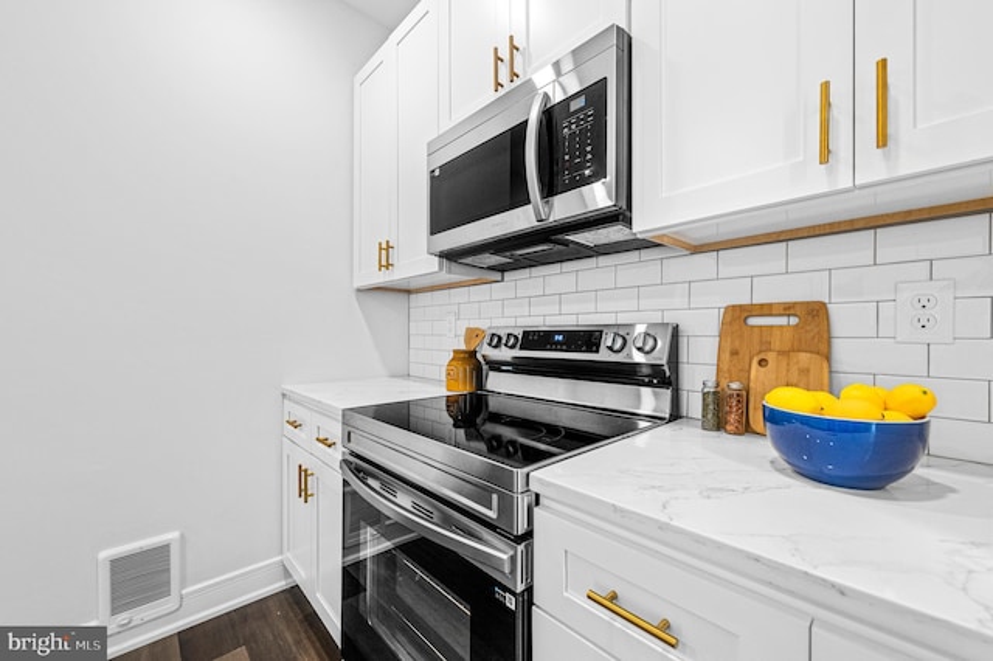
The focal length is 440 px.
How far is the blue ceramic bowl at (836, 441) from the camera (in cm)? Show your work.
Edges: (766, 436), (926, 450)
Real size ≈ 25.5 cm
Size in the image = √((926 - 766)² + (450 - 436)²) = 161 px
Depth = focal length · real size / size in the image = 440 · 25.5 / 161 = 69.7 cm
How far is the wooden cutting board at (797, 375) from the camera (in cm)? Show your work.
Edges: (764, 351), (764, 433)
Real size ≈ 20.7 cm
Size in the image = 433 - 351 = 82 px
Depth = focal length · real size / size in the image = 440 · 20.7 / 82 = 111.1 cm
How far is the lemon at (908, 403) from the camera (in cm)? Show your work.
Edges: (885, 401), (937, 401)
Real size ≈ 9.1 cm
Size in the image = 937 - 885 = 52 px
Depth = focal length · real size / size in the image = 440 · 9.1 / 52 = 77.0 cm
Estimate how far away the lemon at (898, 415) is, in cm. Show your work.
Edges: (883, 418), (914, 419)
Real size ≈ 5.1 cm
Size in the image = √((914 - 883)² + (419 - 418)²) = 31 px
Depth = focal length · real size / size in the image = 440 · 5.1 / 31 = 72.4 cm
